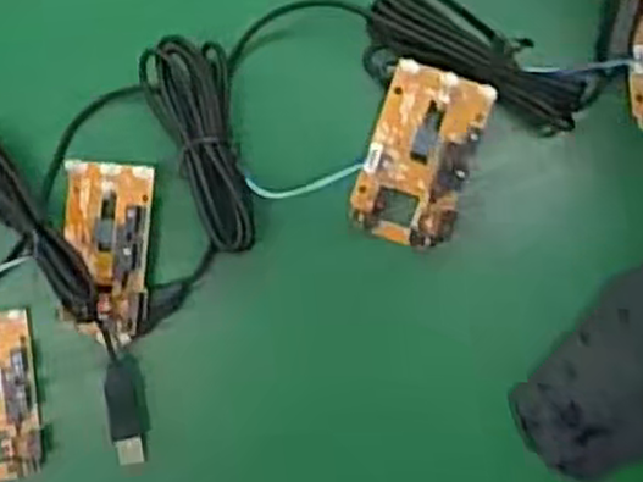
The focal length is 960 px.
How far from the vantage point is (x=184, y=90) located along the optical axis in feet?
1.404

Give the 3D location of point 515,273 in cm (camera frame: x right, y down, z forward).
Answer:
(9.8, 1.6, 50.9)

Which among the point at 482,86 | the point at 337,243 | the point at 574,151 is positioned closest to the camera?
the point at 482,86

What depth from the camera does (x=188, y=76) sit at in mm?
428

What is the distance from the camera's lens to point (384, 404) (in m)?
0.550

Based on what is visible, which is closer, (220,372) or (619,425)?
(619,425)

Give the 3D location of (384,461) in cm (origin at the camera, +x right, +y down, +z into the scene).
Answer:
(3.4, 12.2, 55.2)

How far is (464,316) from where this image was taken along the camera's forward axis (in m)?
0.527

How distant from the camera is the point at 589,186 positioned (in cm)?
47.8

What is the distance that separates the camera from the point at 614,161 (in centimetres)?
46.8

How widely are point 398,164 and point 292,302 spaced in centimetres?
14.3

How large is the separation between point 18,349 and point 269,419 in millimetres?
166

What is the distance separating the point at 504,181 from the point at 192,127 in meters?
0.168

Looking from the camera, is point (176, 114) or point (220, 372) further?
point (220, 372)

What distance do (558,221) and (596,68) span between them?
8.6 centimetres

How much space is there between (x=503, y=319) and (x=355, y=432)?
107 millimetres

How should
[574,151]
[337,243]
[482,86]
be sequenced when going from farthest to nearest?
1. [337,243]
2. [574,151]
3. [482,86]

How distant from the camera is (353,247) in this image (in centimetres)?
53.9

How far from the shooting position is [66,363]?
20.95 inches

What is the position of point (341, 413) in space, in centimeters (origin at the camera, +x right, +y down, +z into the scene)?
(1.0, 9.7, 55.6)

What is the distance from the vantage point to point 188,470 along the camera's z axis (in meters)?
0.557

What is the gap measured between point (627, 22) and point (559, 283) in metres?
0.137
